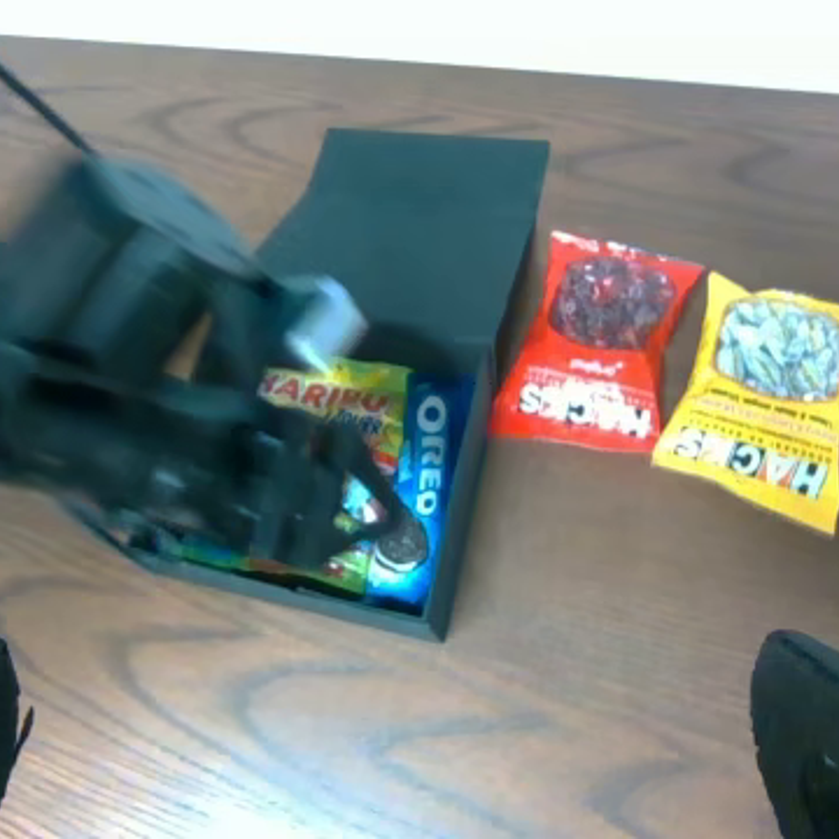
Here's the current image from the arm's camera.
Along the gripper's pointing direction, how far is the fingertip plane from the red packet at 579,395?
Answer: around 406 millimetres
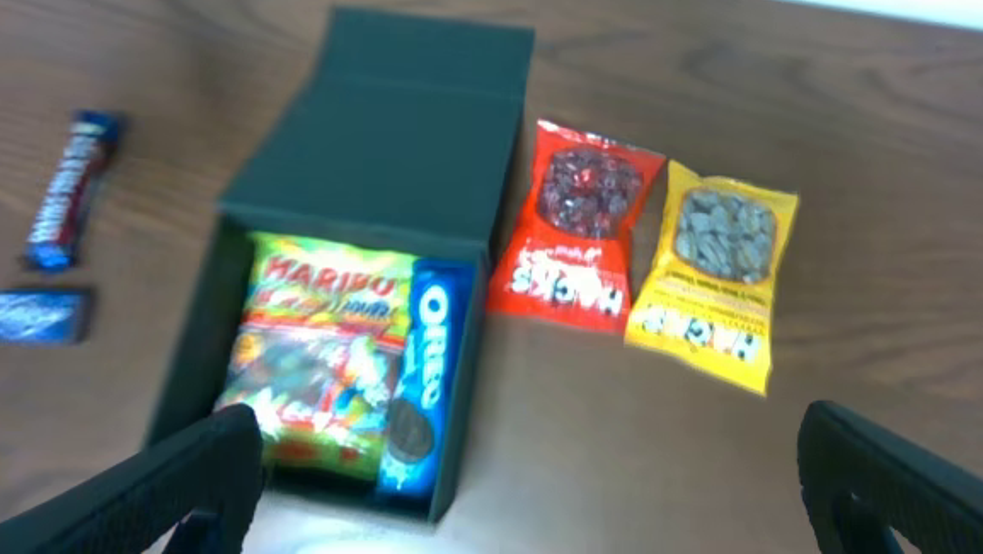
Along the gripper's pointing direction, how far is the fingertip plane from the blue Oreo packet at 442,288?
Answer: around 289 millimetres
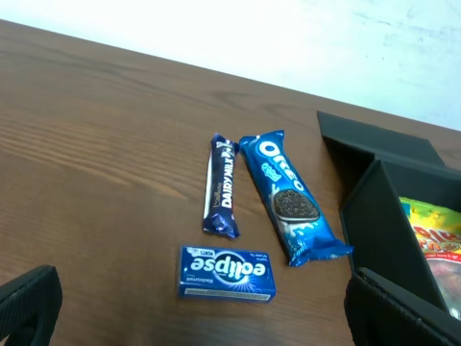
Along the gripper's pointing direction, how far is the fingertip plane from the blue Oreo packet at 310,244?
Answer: around 145 millimetres
